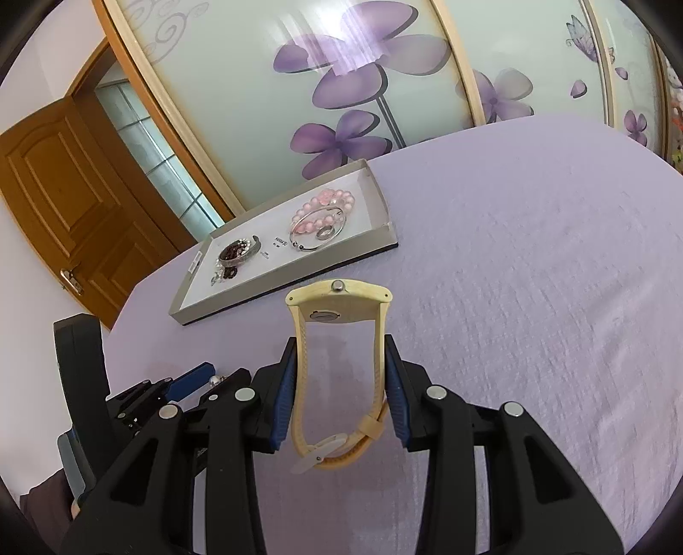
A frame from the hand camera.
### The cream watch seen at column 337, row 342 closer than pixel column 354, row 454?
no

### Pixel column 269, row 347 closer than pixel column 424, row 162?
yes

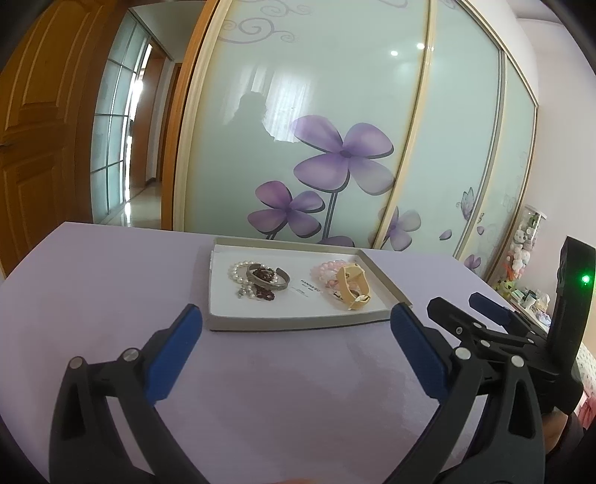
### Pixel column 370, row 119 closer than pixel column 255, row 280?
no

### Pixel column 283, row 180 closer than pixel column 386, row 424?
no

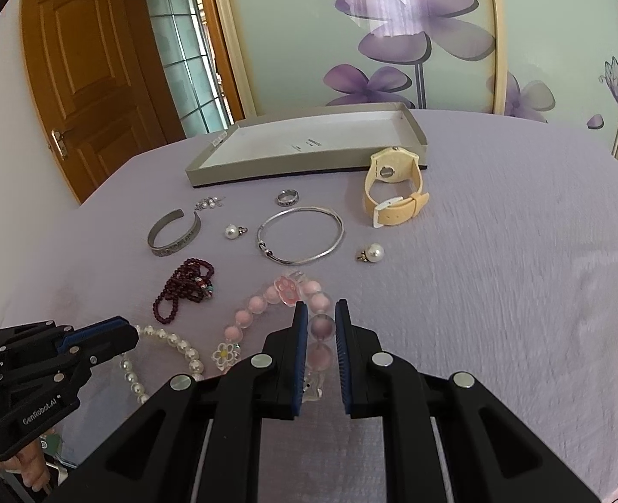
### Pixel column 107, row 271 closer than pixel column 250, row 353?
no

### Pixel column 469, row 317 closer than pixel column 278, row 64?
yes

